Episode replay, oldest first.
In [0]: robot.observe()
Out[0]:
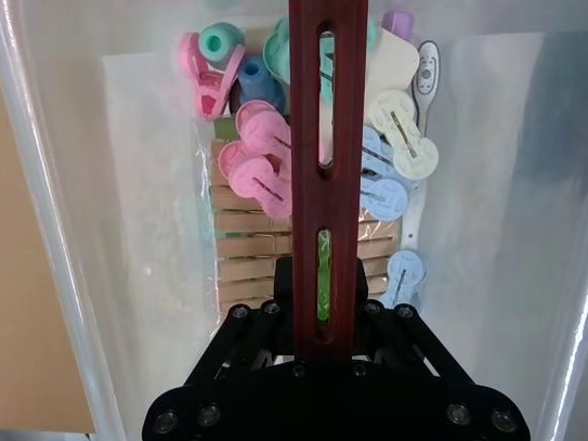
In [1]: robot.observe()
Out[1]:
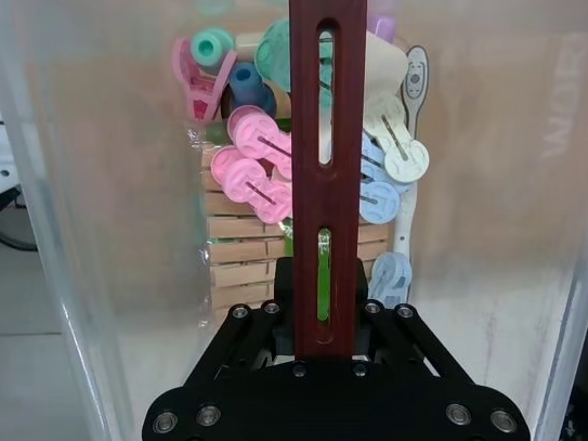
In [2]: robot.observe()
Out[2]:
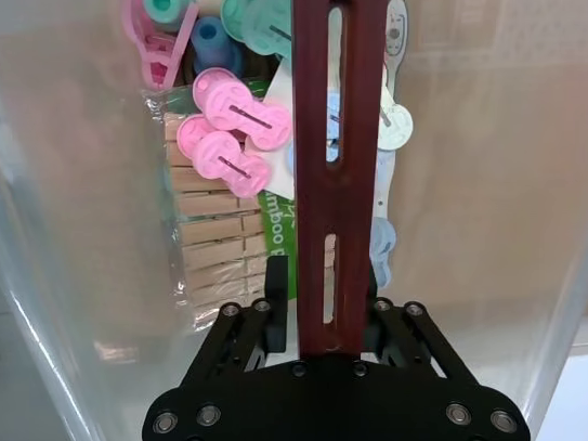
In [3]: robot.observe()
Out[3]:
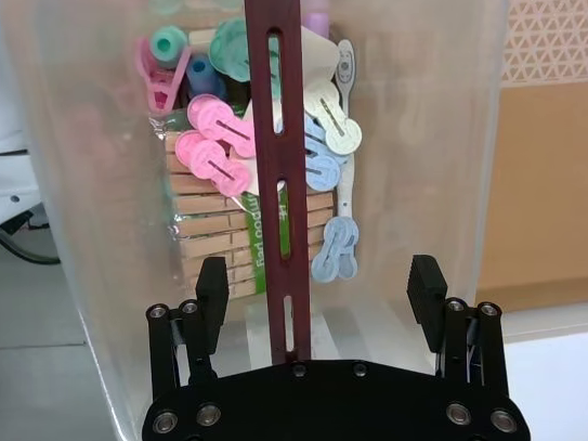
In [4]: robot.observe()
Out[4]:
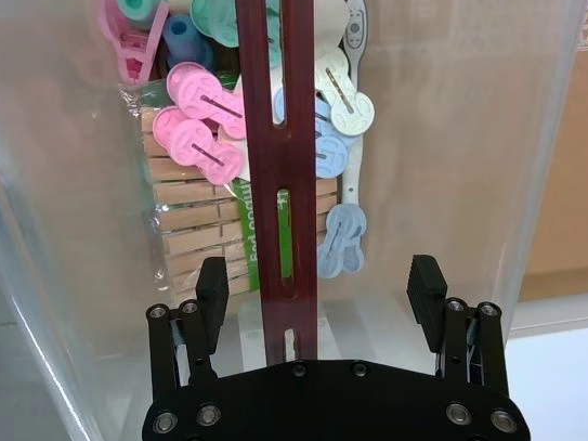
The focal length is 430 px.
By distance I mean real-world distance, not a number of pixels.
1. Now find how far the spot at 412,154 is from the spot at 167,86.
It's about 0.178 m.
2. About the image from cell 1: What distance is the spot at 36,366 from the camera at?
It's roughly 0.974 m from the lens.
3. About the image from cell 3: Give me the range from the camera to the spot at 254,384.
Its depth is about 0.118 m.
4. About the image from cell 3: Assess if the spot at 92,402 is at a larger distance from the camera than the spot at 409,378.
Yes
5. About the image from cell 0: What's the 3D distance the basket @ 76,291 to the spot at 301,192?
Just about 0.092 m.
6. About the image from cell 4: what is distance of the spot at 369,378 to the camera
Close to 0.120 m.
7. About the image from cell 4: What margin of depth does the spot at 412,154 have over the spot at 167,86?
0.078 m more distance.
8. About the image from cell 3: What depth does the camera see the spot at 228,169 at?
Maybe 0.285 m.
